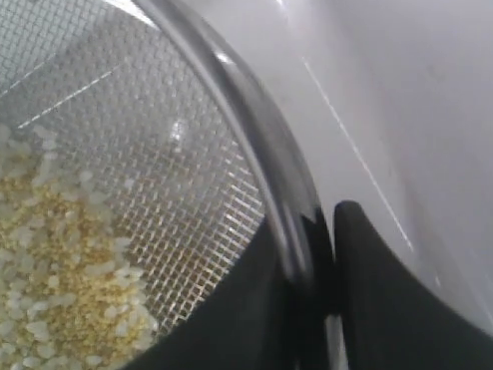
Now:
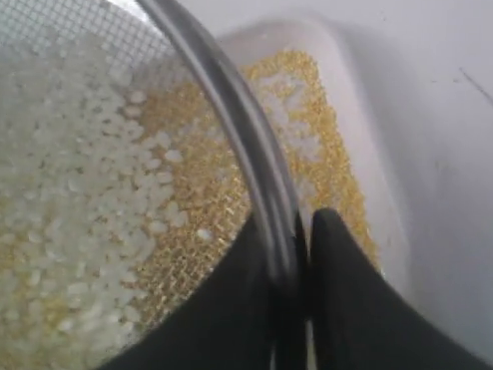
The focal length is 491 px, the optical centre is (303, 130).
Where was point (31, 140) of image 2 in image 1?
out of view
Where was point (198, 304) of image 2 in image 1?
on the gripper
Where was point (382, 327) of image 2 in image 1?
on the gripper
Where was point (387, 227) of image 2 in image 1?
[376, 157]
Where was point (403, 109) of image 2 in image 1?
[377, 23]
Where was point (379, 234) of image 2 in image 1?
[369, 166]
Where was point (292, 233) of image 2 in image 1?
moved
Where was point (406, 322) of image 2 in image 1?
on the gripper
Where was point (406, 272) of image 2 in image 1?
[403, 201]
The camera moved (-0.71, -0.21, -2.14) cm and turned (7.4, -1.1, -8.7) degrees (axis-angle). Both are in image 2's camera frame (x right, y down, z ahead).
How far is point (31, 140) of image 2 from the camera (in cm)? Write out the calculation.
Match in image 1: out of view, so can't triangulate
Depth by eye ≈ 16.0 cm
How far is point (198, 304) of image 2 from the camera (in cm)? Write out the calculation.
Match in image 1: it moves with the camera, so can't triangulate
Depth by eye ≈ 8.1 cm
